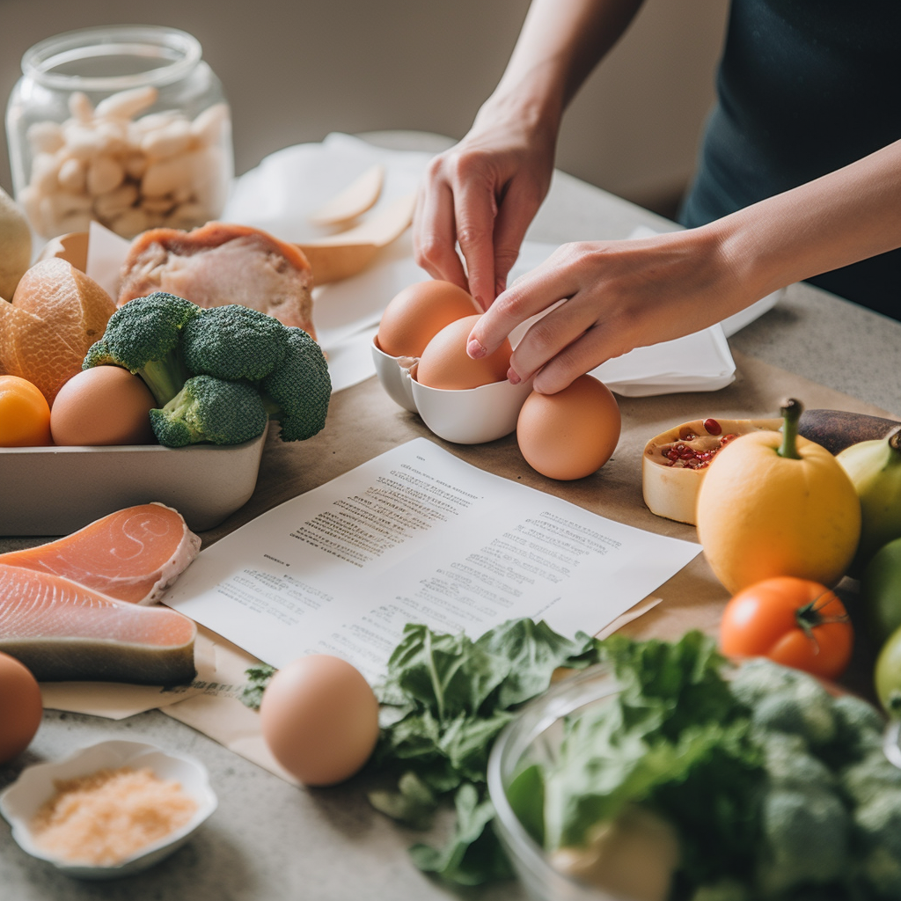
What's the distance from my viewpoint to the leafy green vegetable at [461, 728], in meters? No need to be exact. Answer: About 0.52m.
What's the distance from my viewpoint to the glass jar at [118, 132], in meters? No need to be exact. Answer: About 0.84m.
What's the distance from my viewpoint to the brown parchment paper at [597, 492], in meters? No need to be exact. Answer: About 0.66m.
